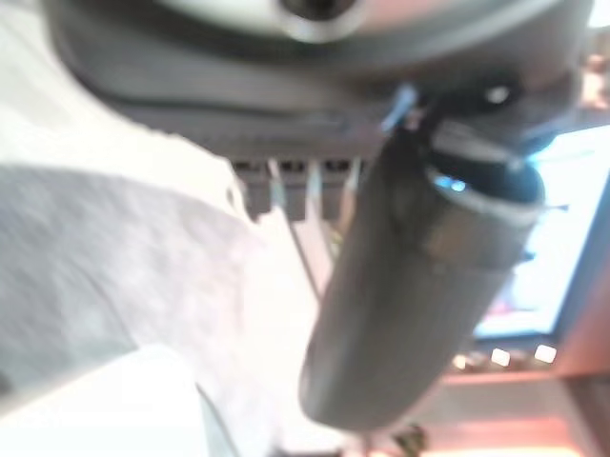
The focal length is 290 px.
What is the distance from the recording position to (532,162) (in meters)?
0.055

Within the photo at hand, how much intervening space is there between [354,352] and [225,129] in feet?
0.197

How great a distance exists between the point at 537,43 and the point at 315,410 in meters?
0.104

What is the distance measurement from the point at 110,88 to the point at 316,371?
0.271 ft

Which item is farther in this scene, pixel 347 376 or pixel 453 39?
pixel 347 376

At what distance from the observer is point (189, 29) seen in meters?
0.037

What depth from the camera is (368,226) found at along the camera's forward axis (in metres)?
0.062

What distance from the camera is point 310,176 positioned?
0.430 ft

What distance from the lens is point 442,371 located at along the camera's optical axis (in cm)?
7.0

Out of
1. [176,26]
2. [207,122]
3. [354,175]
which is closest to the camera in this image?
[176,26]

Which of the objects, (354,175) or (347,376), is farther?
(354,175)

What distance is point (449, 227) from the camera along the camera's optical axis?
2.01 inches

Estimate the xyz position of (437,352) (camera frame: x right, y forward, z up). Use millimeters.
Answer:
(27, 66, -25)

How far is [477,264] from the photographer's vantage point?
53mm

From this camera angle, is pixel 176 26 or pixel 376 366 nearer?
pixel 176 26

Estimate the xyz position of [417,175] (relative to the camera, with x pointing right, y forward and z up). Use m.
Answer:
(0.018, 0.052, 0.012)

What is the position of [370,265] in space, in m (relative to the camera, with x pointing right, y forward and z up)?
(0.011, 0.062, -0.005)

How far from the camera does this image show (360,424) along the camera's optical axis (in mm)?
85

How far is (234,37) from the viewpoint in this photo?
0.125 ft

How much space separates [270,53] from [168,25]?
1.3cm

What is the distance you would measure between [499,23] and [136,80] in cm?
5.2

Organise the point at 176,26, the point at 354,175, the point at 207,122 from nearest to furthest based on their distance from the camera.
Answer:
the point at 176,26
the point at 207,122
the point at 354,175
